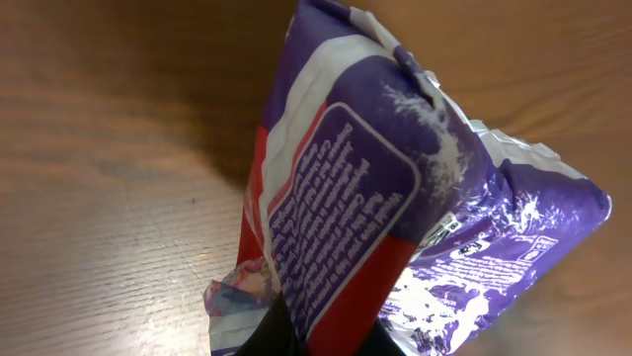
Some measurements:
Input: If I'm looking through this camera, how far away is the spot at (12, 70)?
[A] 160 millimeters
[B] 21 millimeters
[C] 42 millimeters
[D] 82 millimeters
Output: A
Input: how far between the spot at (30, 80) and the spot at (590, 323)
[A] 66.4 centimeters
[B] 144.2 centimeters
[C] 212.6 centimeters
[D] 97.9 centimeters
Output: A
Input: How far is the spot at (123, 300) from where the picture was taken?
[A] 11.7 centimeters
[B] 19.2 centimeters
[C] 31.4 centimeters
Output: B
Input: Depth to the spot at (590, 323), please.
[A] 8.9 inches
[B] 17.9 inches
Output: B
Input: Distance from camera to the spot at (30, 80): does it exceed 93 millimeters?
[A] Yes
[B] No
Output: A
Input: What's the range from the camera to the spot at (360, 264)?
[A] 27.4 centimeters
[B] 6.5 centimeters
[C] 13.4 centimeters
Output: B
